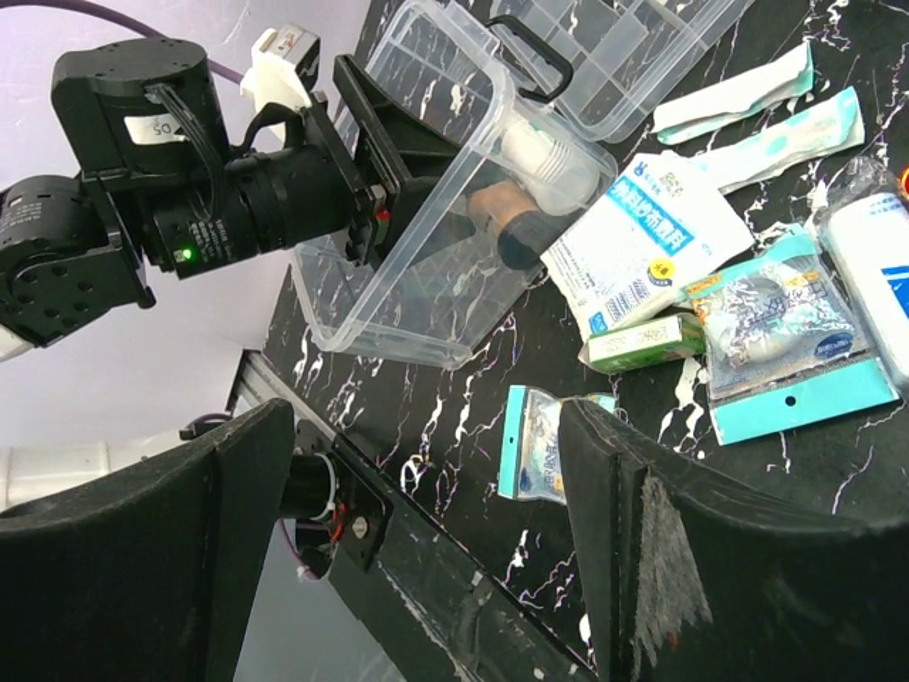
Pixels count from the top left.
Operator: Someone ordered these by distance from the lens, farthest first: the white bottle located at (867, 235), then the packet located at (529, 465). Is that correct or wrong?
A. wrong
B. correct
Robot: A
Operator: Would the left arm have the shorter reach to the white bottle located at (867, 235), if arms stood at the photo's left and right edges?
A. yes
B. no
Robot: B
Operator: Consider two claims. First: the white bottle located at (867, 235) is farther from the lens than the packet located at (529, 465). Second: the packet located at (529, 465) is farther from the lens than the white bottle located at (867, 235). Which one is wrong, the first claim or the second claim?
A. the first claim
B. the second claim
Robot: A
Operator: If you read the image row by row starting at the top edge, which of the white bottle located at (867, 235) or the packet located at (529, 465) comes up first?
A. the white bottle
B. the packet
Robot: A
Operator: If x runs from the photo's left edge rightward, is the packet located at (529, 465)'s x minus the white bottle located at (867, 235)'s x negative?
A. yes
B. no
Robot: A
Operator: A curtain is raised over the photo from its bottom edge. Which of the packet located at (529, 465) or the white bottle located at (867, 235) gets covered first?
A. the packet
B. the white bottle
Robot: A
